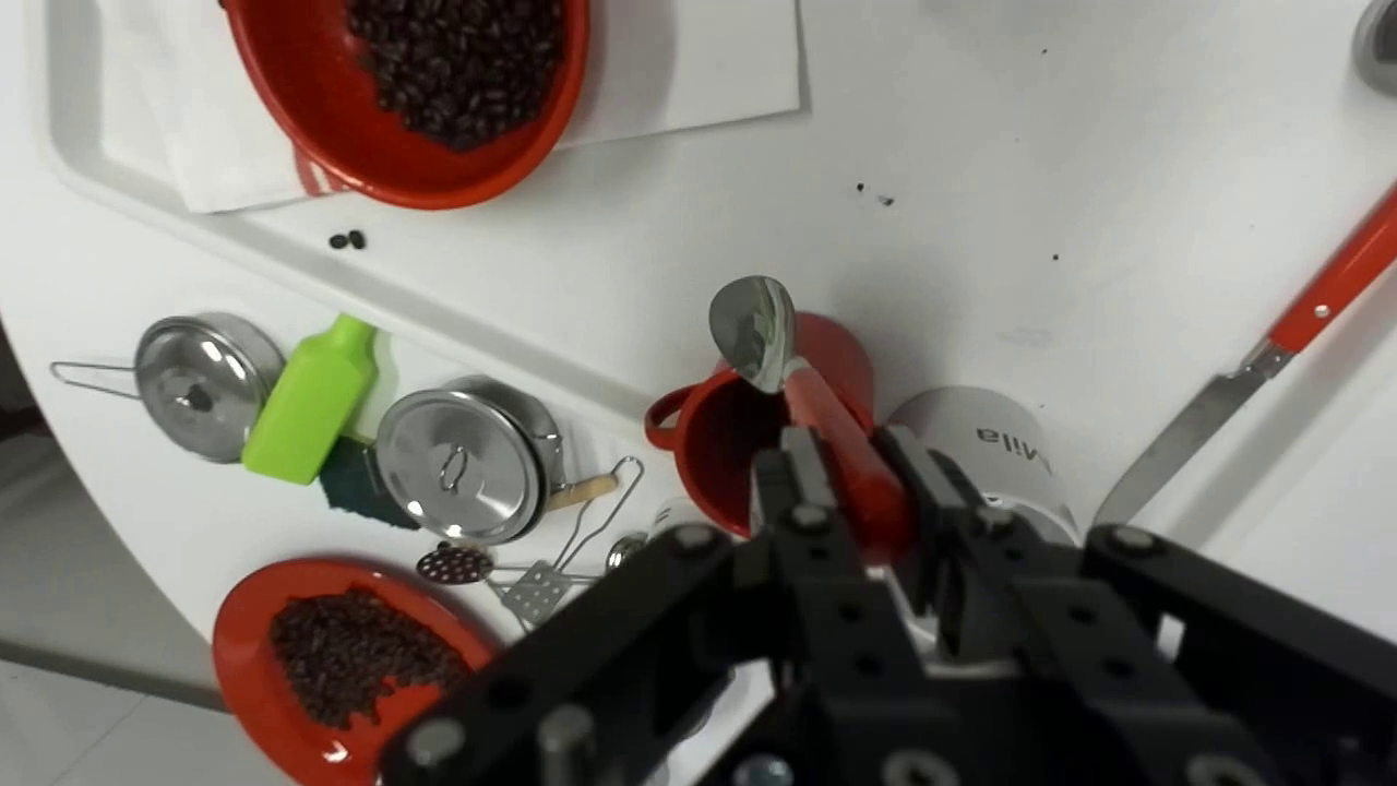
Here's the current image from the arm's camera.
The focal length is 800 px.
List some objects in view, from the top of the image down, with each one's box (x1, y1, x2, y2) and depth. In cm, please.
red bowl: [226, 0, 589, 210]; 36.1 cm
white napkin: [98, 0, 800, 213]; 35.5 cm
white tray: [32, 0, 1397, 540]; 34.5 cm
red handled knife: [1094, 187, 1397, 524]; 32.2 cm
small metal pot: [50, 312, 285, 463]; 45.6 cm
green silicone brush: [242, 314, 378, 485]; 43.4 cm
small metal pot: [375, 376, 563, 546]; 42.6 cm
white mug: [888, 386, 1082, 546]; 34.2 cm
red plate: [213, 559, 498, 786]; 58.1 cm

